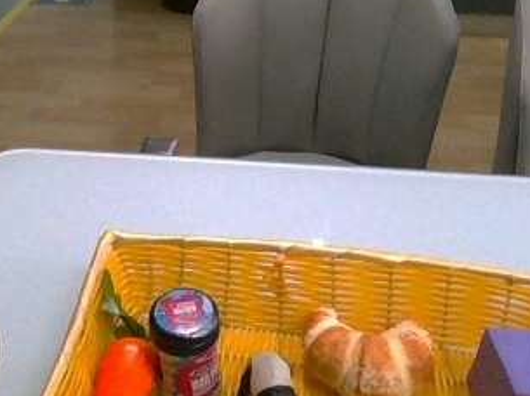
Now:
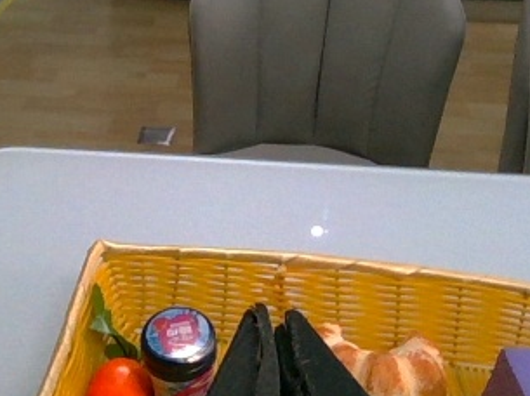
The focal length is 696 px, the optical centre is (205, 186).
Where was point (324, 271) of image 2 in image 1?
[320, 259]
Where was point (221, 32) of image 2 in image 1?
[224, 41]
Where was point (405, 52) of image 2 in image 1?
[401, 61]
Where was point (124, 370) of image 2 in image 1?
[132, 349]
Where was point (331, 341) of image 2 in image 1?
[326, 323]
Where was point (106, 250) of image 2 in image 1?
[116, 239]
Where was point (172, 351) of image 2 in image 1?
[178, 328]
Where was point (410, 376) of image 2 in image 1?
[400, 354]
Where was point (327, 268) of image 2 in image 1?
[323, 256]
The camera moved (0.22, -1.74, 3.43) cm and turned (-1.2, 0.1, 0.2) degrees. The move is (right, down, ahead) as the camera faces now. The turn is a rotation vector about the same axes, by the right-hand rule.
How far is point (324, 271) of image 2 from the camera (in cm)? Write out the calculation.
Match in image 1: (320, 259)
Lens distortion: small
With the camera's turn undone = (320, 259) rotated by (1.2, -0.1, -0.2) degrees = (319, 244)
Parallax in y = 244 - 271 = -27 px
Pixels from centre = 244 - 186 = 58 px
Depth = (focal length * move down - pixels from centre * move ahead) / parallax = (696 * (-1.74) - 58 * 3.43) / (-27) = (-1211.04 - 198.94) / (-27) = -1409.98 / (-27) = 52.2 cm
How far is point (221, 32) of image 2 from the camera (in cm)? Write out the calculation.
Match in image 1: (224, 41)
Lens distortion: small
With the camera's turn undone = (224, 41) rotated by (1.2, -0.1, -0.2) degrees = (222, 26)
Parallax in y = 26 - 32 = -6 px, too small to triangulate
Estimated depth ≈ 101.5 cm
